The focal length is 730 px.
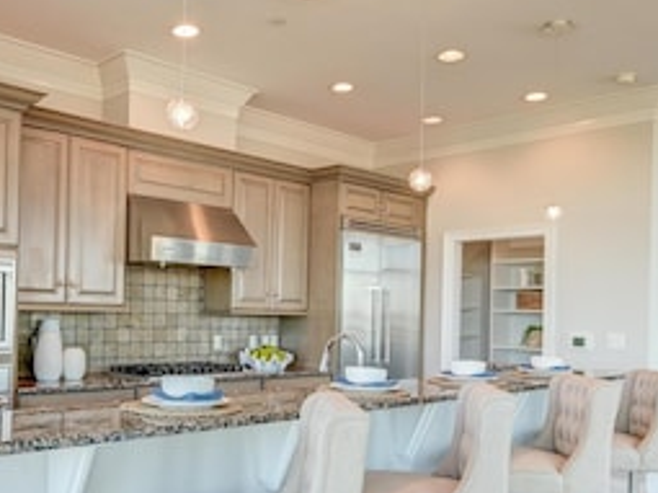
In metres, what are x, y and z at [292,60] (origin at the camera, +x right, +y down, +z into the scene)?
(-0.25, -1.14, 4.68)

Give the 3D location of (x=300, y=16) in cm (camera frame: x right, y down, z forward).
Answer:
(-17, -120, 400)

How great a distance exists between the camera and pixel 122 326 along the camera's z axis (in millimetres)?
4784

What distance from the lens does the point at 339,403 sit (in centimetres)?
183

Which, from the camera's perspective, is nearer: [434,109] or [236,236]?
[236,236]

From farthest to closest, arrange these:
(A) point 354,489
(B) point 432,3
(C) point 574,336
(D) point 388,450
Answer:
(C) point 574,336 → (B) point 432,3 → (D) point 388,450 → (A) point 354,489

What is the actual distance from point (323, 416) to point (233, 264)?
10.4ft

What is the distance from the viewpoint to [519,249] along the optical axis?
24.5 feet

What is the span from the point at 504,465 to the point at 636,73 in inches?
136

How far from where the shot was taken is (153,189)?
4.66m

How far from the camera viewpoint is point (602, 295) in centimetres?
542

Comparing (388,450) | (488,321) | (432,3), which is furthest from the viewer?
(488,321)

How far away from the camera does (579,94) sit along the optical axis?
5.39 meters

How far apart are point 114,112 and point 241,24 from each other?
1152 millimetres

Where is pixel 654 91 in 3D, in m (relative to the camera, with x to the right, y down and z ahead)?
(2.14, -1.01, 5.22)

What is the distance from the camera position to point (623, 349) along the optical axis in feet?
17.3

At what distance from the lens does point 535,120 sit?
228 inches

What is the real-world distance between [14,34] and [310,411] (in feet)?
11.0

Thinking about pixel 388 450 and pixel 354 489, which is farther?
pixel 388 450

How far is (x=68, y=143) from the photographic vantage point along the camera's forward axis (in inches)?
167

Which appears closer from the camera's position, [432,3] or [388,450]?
[388,450]

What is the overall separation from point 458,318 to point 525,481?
3.58 meters

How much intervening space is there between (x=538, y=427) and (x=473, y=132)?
2990mm
